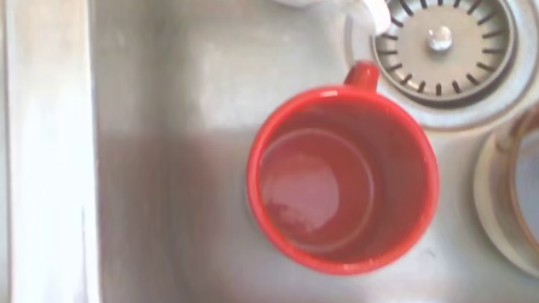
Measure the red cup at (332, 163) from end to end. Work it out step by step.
Actual size ~ 9.4 cm
Endpoints: (296, 95), (386, 263)
Apparent size = sqrt((386 - 296)**2 + (263 - 95)**2) = 191 px
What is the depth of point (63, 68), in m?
0.24
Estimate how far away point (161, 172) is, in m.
0.43
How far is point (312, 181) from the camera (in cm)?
44.7
